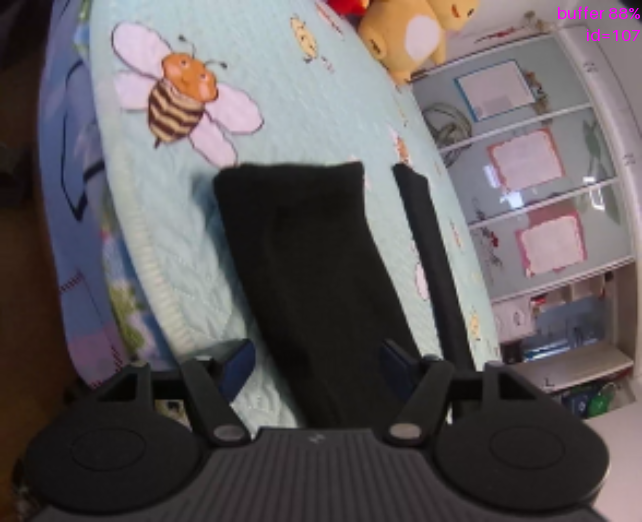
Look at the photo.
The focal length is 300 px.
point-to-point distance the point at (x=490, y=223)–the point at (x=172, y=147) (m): 2.48
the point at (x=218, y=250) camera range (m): 0.17
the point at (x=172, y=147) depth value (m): 0.16
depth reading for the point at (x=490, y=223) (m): 2.10
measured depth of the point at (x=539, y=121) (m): 1.62
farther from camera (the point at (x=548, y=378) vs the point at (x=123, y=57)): point at (x=548, y=378)
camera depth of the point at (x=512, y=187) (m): 1.92
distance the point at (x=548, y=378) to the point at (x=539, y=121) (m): 2.31
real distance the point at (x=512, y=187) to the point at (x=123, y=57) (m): 2.52
